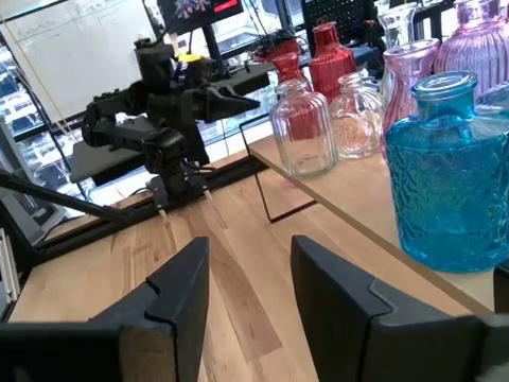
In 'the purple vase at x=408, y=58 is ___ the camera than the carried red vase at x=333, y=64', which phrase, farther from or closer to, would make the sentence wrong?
farther from
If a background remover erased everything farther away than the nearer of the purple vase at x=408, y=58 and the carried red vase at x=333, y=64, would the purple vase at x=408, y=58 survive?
yes
